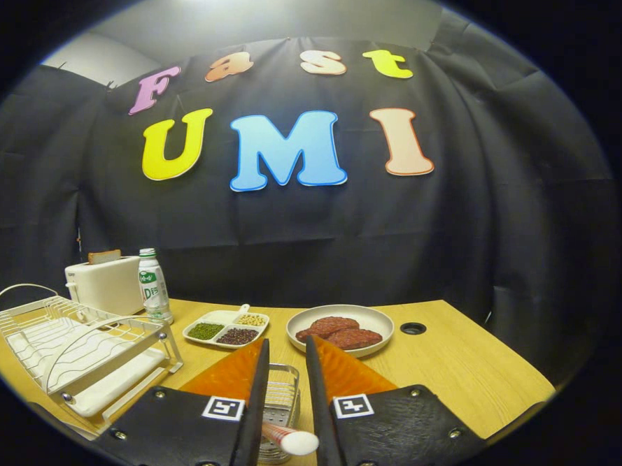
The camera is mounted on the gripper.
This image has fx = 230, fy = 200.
Query: Tell me which of the wooden table at pixel (x=465, y=365) and the white toaster at pixel (x=106, y=284) is more distant from the lens.
Result: the white toaster
Query: How far off is the plastic bottle at pixel (x=153, y=286) from whoever took this picture (centimeters)?
Result: around 38.7 cm
Query: I need the actual distance from the plastic bottle at pixel (x=153, y=286) to the point at (x=209, y=380), not the on-screen one. Answer in centimeters.
Result: around 42.1 cm
Query: Which is further off, the round beige plate at pixel (x=306, y=318) or the point at (x=302, y=415)?
Result: the round beige plate at pixel (x=306, y=318)
